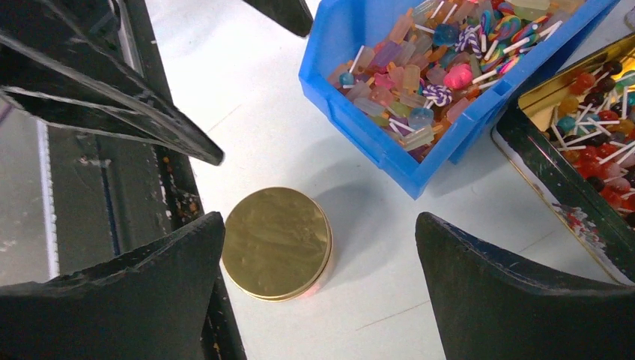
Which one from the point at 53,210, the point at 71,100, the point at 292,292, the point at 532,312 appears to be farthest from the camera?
the point at 53,210

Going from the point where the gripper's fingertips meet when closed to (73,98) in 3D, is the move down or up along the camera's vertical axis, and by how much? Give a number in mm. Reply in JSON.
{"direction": "up", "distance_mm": 49}

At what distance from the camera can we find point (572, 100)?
11.79 inches

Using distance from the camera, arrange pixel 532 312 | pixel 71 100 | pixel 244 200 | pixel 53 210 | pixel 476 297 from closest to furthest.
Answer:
pixel 532 312, pixel 476 297, pixel 71 100, pixel 244 200, pixel 53 210

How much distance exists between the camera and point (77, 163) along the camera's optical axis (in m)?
0.35

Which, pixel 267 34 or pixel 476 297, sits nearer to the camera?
pixel 476 297

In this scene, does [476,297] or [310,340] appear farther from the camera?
[310,340]

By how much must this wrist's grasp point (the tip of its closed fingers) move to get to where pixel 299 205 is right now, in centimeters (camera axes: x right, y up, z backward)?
(-1.5, -0.1, -9.4)

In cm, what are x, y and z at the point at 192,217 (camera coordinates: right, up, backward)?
(-13.1, -3.8, -32.9)

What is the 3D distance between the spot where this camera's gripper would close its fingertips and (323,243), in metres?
0.09

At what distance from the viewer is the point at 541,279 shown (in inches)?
2.89

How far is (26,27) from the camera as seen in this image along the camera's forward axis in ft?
0.30

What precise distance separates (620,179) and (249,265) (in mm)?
311

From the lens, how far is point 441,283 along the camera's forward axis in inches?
4.61

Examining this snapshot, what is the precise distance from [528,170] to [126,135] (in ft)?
1.01

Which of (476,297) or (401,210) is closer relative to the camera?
(476,297)

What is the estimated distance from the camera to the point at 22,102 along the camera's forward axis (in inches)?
4.97

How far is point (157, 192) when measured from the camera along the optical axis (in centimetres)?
33.3

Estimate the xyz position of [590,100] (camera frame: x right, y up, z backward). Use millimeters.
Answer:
(253, 75, -298)

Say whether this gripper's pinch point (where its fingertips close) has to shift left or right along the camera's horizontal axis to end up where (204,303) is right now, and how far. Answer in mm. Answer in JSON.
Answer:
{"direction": "left", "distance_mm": 45}

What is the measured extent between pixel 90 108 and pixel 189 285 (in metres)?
0.09

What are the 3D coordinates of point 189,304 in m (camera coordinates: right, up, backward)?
(-0.046, -0.043, -0.111)

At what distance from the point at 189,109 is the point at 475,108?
0.989 feet

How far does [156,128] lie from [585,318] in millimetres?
146

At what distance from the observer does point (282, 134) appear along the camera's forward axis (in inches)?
13.44

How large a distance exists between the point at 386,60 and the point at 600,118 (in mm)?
202

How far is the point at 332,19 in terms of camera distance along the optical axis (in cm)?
26.1
